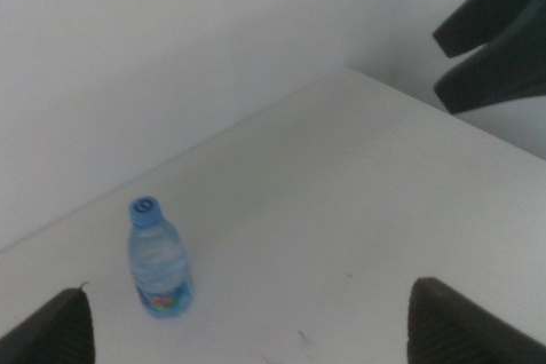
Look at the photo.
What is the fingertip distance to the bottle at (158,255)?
0.431 m, roughly.

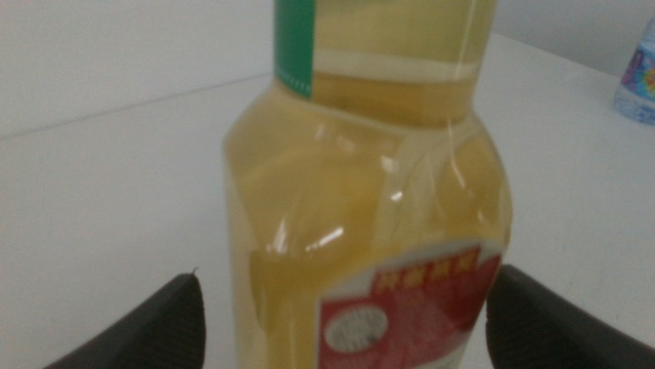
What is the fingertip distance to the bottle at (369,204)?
0.177 m, roughly.

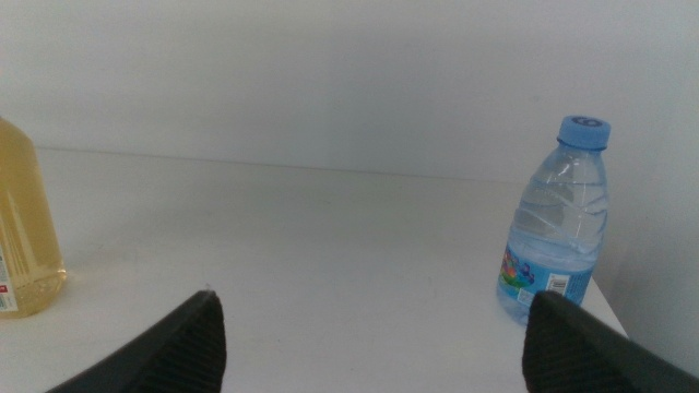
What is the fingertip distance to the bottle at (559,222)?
0.278 m, roughly.

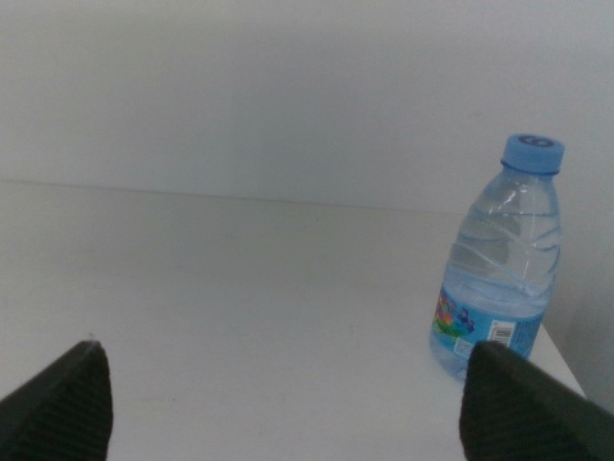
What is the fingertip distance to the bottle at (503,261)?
0.277 m, roughly.

